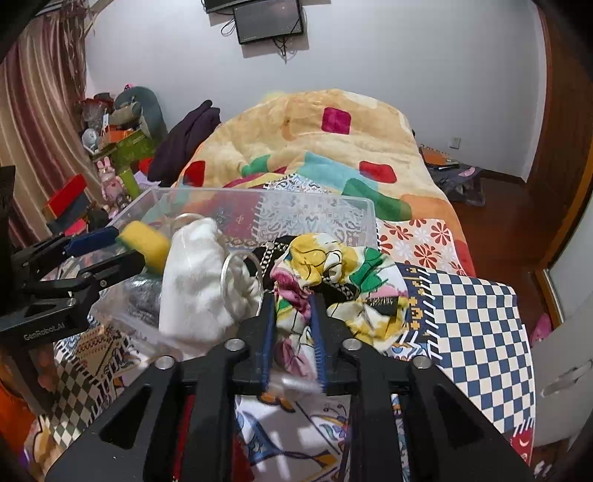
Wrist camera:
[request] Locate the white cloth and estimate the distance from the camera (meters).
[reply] (193, 289), 0.094 metres
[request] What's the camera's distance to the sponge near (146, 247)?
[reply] 0.170 metres
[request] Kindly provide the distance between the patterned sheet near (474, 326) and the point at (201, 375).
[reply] 0.232 metres
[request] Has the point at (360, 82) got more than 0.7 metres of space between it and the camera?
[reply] yes
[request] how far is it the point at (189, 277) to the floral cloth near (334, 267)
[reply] 0.073 metres
